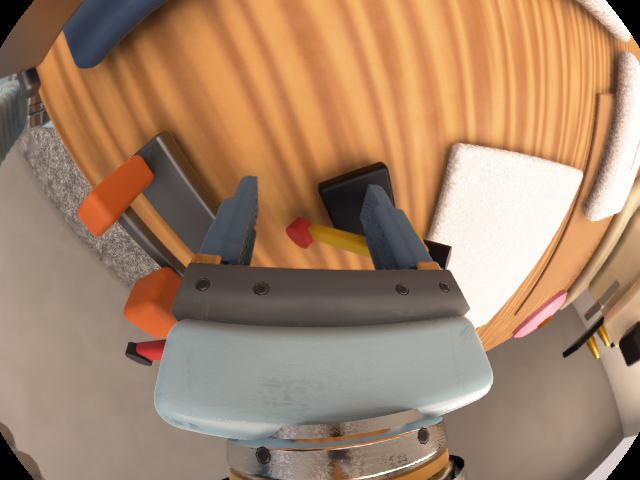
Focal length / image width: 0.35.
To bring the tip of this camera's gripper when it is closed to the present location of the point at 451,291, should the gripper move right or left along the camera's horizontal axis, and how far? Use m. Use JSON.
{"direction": "right", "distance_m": 0.051}

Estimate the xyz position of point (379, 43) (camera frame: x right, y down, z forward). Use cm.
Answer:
(4.4, -14.4, 11.7)

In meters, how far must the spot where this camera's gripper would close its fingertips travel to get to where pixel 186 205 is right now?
0.104

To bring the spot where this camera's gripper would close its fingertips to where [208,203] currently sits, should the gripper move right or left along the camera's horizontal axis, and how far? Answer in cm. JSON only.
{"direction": "left", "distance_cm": 8.6}

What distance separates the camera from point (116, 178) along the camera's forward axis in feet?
0.293

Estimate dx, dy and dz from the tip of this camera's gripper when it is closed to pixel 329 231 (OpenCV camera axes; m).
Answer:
(0.013, 0.022, 0.026)

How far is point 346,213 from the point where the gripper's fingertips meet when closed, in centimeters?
4.8

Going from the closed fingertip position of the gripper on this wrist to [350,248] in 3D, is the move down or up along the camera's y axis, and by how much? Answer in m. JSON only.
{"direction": "down", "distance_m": 0.035}

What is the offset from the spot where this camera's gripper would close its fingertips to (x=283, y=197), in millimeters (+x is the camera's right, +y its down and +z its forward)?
(-28, -9, 48)

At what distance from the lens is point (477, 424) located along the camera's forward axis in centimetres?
96.0

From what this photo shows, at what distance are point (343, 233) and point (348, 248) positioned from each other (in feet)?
0.039

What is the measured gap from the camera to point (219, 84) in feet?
0.415

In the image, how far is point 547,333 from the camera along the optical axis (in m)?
1.104

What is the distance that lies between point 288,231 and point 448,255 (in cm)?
13.1

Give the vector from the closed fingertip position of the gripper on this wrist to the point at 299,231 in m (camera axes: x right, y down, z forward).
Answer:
(-0.012, 0.022, 0.035)

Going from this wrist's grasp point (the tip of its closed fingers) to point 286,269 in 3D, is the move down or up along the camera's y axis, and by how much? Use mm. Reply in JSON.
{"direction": "down", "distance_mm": 38}

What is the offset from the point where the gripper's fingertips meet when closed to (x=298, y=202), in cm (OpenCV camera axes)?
(-1.4, -0.5, 5.3)

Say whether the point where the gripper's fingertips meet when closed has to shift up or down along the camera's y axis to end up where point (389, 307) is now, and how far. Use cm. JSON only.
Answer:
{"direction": "down", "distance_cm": 4.9}

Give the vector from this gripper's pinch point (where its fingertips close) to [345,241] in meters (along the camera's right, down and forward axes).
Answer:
(0.024, 0.030, 0.014)
